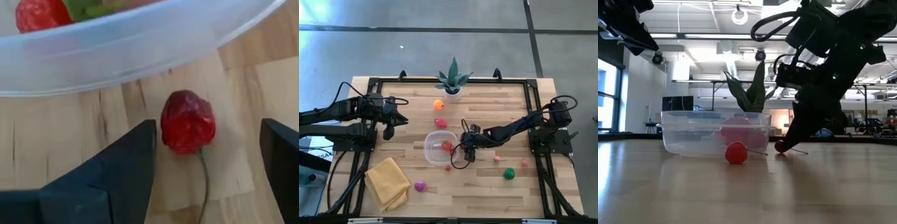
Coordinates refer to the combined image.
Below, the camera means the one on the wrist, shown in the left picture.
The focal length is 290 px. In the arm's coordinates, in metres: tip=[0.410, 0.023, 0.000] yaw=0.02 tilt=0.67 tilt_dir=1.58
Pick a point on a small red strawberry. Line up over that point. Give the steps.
Small red strawberry: at (39, 7)
Going straight down, the gripper lands at: (211, 131)
Gap right in the image ≈ -0.057 m
Gap up in the image ≈ 0.035 m
Image right, in the arm's axes = (cos(yaw), sin(yaw)) = (cos(0.02), sin(0.02)) = (1.000, 0.020)
Image up, in the arm's axes = (-sin(yaw), cos(yaw)) = (-0.020, 1.000)
Move = gap right · image right + gap up · image up = -0.057 · (1.000, 0.020) + 0.035 · (-0.020, 1.000) = (-0.058, 0.034) m
Goal = tip + move = (0.410, 0.023) + (-0.058, 0.034) = (0.352, 0.057) m
Length of the move = √((-0.058)² + 0.034²) = 0.067 m
Lined up to begin with (within 0.02 m)? 0.067 ≥ 0.02, so no
